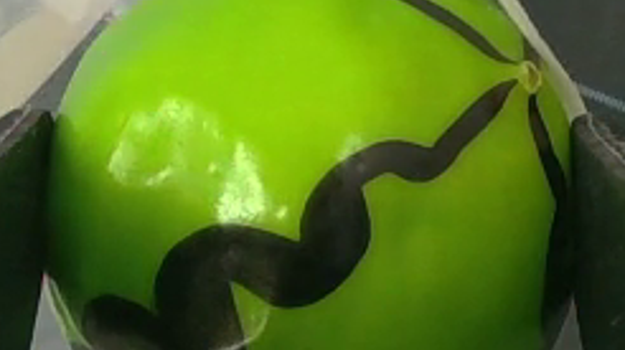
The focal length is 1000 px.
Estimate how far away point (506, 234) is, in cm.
12.0
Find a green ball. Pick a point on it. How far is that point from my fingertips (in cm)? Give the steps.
Where the fingertips would meet: at (310, 149), depth ≈ 14.9 cm
Green ball: at (311, 232), depth ≈ 11.0 cm
Forward = object depth − fingertip depth = 11.0 − 14.9 = -3.9 cm
Right of the fingertips ≈ 0.1 cm
Down from the fingertips ≈ 0.4 cm
Total distance = √(forward² + right² + down²) = √((-3.9)² + 0.1² + 0.4²) = 3.9 cm
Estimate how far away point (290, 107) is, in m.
0.11
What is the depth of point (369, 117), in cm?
11.3
